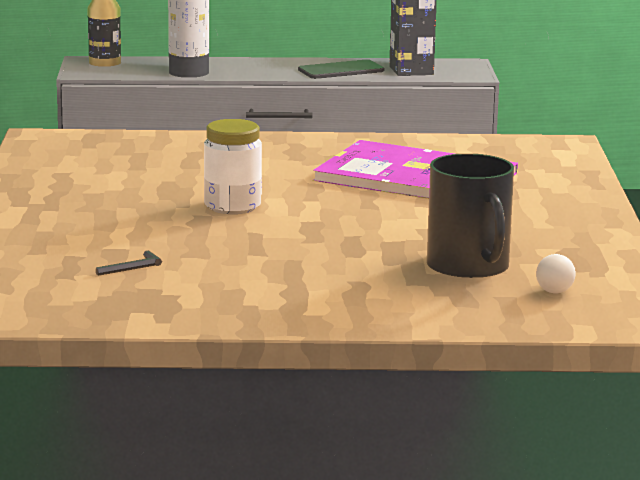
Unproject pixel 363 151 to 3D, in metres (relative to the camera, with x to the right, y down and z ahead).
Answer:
(0.053, -0.108, 2.392)

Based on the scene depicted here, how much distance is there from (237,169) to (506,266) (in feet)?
1.094

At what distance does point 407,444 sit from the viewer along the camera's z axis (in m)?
3.361

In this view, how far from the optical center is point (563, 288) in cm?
196.9

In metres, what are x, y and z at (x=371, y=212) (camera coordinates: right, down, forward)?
(0.058, -0.031, 2.215)

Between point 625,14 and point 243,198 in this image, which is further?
point 625,14

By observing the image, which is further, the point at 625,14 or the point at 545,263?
the point at 625,14

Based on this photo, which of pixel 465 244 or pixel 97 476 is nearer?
pixel 465 244

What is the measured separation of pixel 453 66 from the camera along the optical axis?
377.2 centimetres

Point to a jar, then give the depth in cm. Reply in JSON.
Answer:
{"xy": [232, 166], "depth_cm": 217.5}

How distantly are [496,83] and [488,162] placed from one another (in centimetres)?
162.3

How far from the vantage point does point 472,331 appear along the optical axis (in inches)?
74.21

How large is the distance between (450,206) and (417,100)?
5.480 feet

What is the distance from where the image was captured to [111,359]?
185.8cm

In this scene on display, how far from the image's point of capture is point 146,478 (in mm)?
3222

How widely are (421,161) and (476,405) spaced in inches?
48.66

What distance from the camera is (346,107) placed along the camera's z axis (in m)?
3.657

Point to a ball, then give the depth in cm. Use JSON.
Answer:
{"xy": [555, 273], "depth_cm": 196.1}

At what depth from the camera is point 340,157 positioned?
2.367 meters
